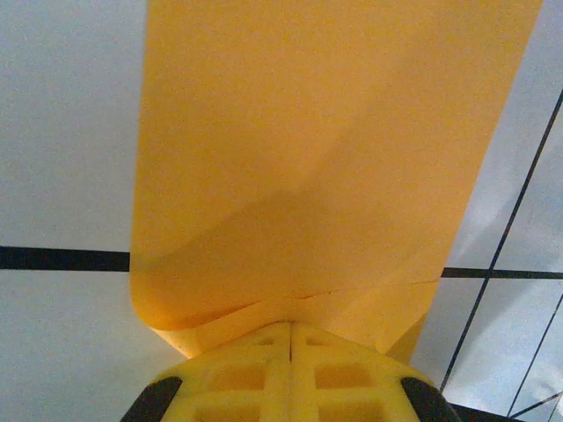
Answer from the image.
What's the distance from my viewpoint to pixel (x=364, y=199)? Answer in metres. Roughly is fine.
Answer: 0.09 metres
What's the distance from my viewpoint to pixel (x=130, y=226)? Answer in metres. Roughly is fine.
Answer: 0.06 metres
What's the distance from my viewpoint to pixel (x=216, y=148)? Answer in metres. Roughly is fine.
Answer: 0.07 metres
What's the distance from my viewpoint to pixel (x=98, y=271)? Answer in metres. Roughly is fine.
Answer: 0.06 metres
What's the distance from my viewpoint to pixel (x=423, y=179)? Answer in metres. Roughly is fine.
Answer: 0.10 metres
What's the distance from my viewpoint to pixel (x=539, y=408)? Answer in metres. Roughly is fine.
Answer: 0.25 metres
